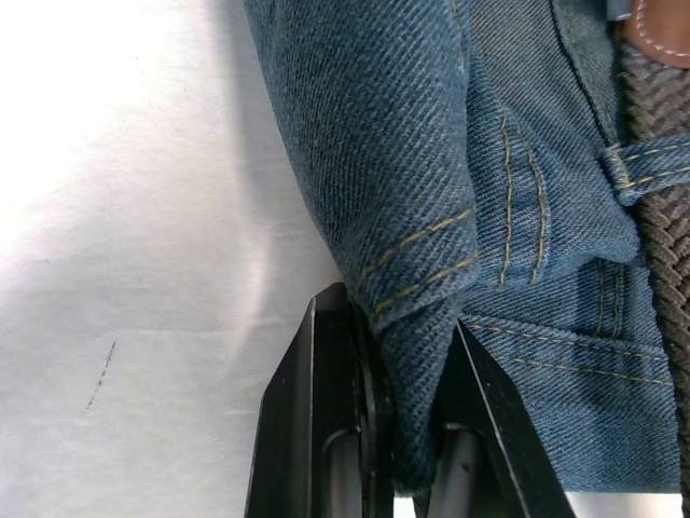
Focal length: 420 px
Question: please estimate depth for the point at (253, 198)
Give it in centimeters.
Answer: 10.1 cm

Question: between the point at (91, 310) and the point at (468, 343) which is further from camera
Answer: the point at (91, 310)

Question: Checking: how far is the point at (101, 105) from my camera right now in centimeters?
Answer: 9.6 cm

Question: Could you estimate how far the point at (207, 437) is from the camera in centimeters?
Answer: 8.9 cm

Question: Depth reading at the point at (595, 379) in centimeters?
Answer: 10.6 cm

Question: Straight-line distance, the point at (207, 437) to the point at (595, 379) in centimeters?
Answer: 9.5 cm

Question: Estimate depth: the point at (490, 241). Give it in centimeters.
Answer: 9.3 cm

